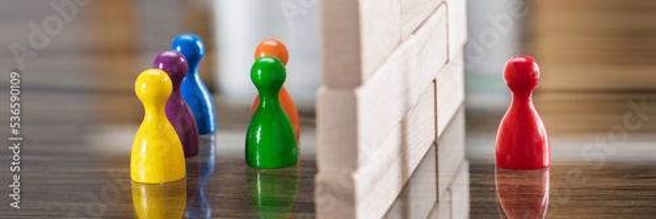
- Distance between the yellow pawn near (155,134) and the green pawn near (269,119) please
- It's about 2.6 cm.
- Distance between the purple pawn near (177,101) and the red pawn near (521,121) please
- It's about 8.1 cm.
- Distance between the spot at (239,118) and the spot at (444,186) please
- It's about 8.3 cm.
